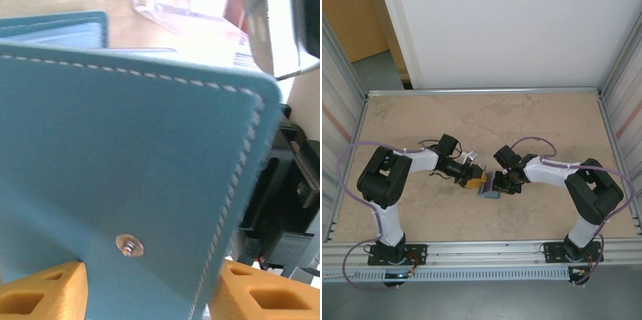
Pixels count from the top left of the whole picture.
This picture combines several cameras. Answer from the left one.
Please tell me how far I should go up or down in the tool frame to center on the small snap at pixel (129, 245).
1.7 cm up
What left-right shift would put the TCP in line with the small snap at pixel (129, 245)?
0.4 cm left
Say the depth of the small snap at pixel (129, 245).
8.0 cm
